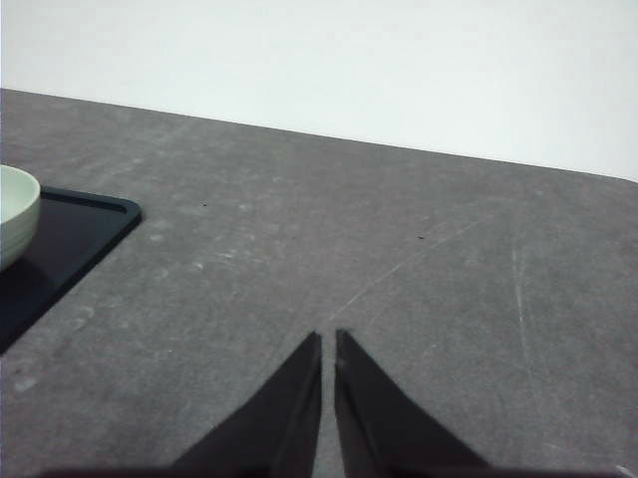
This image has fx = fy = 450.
Q1. Check if the spot at pixel (131,322) is closer to camera than the spot at pixel (615,313).
A1. yes

Q2. What depth would a depth sensor at the camera report for the spot at pixel (472,132)? A rough figure will do.
A2. 69 centimeters

Q3. For this image, is the camera closer to the spot at pixel (294,404) or not, when compared with the spot at pixel (158,292)?
A3. yes

Q4. Range to the spot at pixel (553,410)? A rough figure will do.
A4. 29 centimeters

Q5. depth of the spot at pixel (11,242)
A rough figure will do.
A5. 29 centimeters

Q6. how far is the spot at pixel (615,313) from the spot at pixel (553,410) in real life
A rough figure will do.
A6. 15 centimeters

